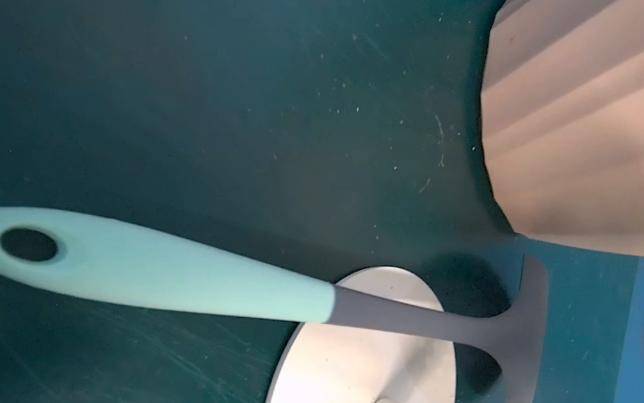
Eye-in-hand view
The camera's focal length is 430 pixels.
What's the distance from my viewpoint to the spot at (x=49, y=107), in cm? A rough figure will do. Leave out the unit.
12
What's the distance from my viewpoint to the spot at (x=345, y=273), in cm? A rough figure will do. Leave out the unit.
19
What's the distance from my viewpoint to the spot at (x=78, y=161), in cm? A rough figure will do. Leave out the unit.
12
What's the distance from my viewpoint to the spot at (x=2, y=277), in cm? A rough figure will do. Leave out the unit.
11
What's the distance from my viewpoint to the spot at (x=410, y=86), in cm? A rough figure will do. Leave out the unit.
23
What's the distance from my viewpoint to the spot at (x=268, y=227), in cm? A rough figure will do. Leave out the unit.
17
